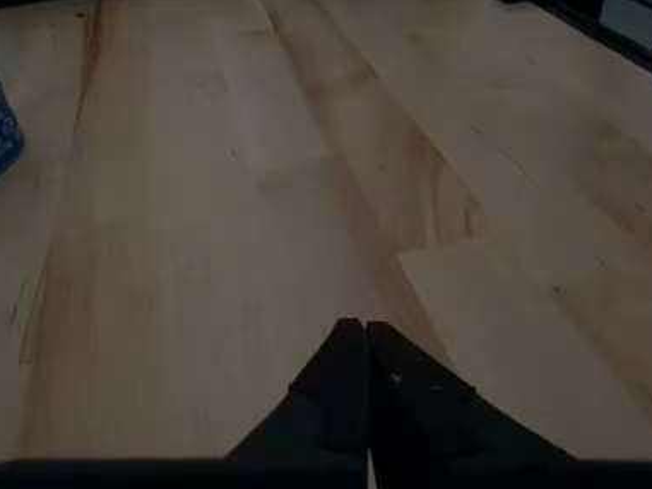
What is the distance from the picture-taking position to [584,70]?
1.097 feet

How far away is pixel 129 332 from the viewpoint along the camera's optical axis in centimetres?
20.0

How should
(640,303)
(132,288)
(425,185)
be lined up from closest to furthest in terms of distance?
(640,303)
(132,288)
(425,185)

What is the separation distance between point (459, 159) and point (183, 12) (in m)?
0.307

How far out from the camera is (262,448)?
0.194 feet

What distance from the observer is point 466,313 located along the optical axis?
0.646 feet

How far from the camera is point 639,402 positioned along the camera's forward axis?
16.6 centimetres

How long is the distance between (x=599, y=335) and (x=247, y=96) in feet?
0.784

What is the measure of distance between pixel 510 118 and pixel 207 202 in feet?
0.545

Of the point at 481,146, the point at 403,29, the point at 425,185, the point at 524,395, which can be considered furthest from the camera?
the point at 403,29

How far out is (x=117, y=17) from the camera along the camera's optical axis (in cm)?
46.4

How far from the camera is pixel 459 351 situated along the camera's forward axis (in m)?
0.185

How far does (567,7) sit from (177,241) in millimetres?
349

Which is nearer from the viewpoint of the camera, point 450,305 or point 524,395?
point 524,395

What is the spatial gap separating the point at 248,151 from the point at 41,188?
10.4 cm

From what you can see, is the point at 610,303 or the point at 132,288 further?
the point at 132,288

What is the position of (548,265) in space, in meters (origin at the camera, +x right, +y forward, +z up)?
(0.085, 0.212, -0.008)

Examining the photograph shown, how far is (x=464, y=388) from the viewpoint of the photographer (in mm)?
77

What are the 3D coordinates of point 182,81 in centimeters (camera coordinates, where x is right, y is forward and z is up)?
(-9.3, 36.1, 10.6)

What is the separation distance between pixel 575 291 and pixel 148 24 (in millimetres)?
392

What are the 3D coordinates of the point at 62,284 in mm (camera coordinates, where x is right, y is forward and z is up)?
(-106, 221, -16)

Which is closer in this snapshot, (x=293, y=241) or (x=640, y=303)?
(x=640, y=303)

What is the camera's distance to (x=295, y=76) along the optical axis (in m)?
0.354
